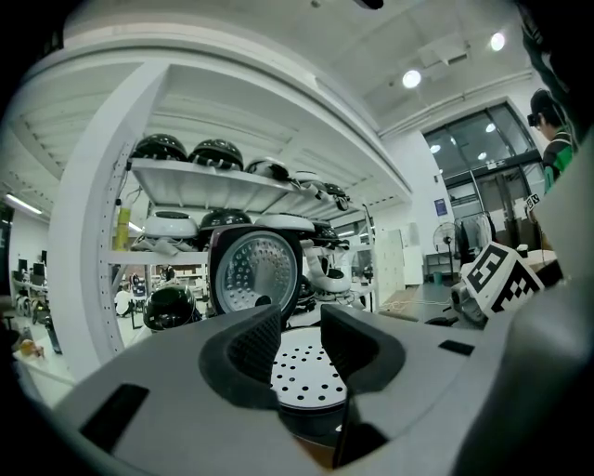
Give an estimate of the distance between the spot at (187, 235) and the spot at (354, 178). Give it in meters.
Roughly 2.964 meters in a straight line.

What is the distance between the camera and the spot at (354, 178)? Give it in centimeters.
Roughly 268.3 centimeters from the viewpoint.

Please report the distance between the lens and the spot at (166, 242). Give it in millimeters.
I'd estimate 432 millimeters.

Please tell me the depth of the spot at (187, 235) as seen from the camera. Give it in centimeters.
Roughly 53.2 centimeters from the viewpoint.

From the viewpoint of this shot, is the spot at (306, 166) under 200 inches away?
Yes

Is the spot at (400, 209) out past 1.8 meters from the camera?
Yes

